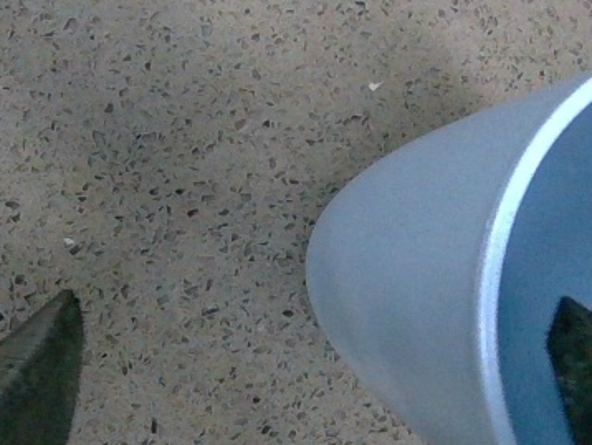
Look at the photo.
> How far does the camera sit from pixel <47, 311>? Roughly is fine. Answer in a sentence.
It's about 9 cm away.
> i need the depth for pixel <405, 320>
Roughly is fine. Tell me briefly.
Maybe 11 cm.
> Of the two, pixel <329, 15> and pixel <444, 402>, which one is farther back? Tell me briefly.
Probably pixel <329, 15>.
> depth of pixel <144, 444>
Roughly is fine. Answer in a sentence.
The camera is 17 cm from pixel <144, 444>.
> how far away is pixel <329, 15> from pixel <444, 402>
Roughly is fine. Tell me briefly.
Around 13 cm, point to point.
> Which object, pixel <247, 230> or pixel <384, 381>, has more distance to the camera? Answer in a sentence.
Pixel <247, 230> lies farther out.
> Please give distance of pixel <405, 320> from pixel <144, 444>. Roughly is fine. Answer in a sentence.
I'd say 9 cm.
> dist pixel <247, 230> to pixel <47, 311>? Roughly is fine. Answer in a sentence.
That's roughly 9 cm.
